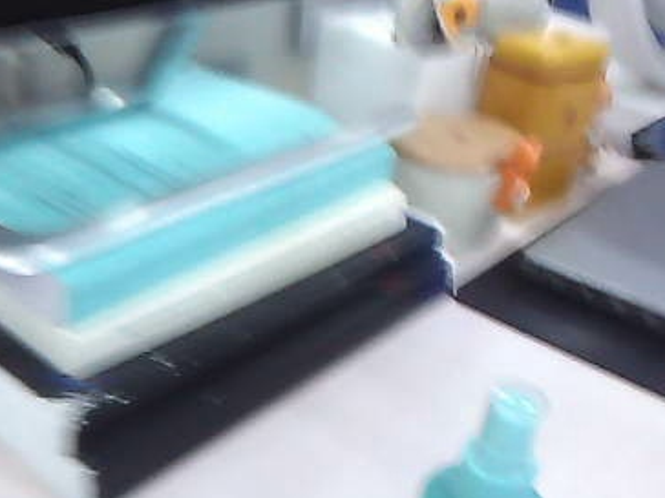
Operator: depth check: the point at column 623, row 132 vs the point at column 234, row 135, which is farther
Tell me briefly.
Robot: My answer is the point at column 623, row 132.
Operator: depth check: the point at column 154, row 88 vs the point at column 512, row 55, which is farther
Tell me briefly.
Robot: My answer is the point at column 512, row 55.
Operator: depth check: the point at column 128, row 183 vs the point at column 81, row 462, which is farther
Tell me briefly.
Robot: My answer is the point at column 128, row 183.
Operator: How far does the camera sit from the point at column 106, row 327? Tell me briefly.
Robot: It's about 14.6 in away.
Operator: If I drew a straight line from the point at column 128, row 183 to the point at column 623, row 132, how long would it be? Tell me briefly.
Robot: About 21.5 in.
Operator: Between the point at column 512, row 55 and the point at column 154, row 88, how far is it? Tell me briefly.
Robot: Estimated: 10.7 in.
